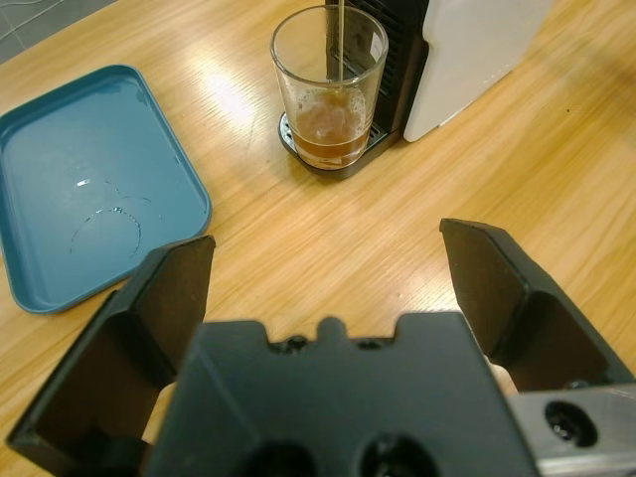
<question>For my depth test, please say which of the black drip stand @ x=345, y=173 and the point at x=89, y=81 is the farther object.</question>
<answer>The point at x=89, y=81</answer>
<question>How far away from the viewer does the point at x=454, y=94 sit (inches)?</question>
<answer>10.4 in</answer>
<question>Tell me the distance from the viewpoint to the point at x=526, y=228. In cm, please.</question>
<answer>25.6 cm</answer>
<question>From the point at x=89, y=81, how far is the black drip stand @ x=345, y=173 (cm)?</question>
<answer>29.5 cm</answer>
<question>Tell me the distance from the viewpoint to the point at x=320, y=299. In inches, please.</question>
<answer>9.3 in</answer>
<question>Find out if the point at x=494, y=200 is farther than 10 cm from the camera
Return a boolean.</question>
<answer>True</answer>
